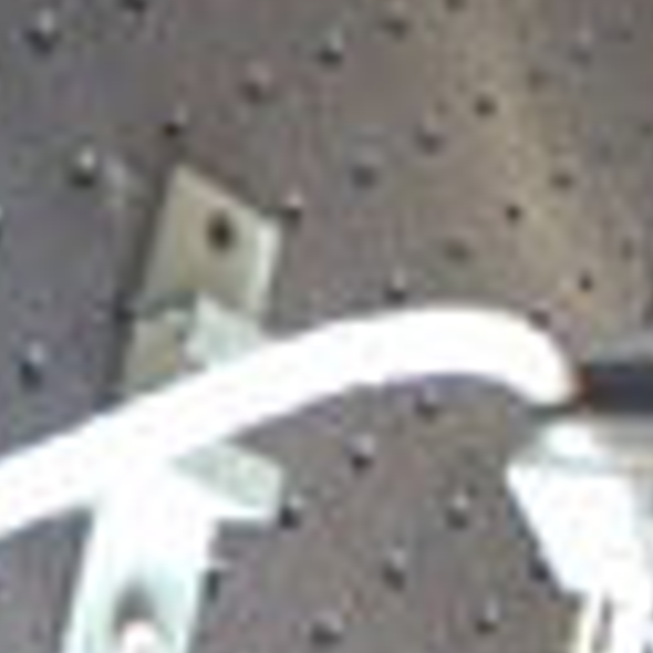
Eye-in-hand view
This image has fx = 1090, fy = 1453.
**Question:** What depth does the camera see the point at (305, 523) at, in centimeters? Digits only.
**Answer:** 26.2

**Question:** How far away does the point at (481, 46) sit from the point where this was shot, in centimeters? Digits only.
**Answer:** 31.0

**Question:** How far is the point at (481, 46) from the point at (67, 326), in centimeters? Digits only.
**Answer:** 14.3

**Question:** Distance of the point at (15, 585) from camera < 13 centimetres?
**Answer:** no

**Question:** From the camera, how far is the point at (98, 367), in centimeters? Digits only.
**Answer:** 23.3

**Question:** depth of the point at (139, 160)
In centimeters, please. Digits only.
**Answer:** 24.2

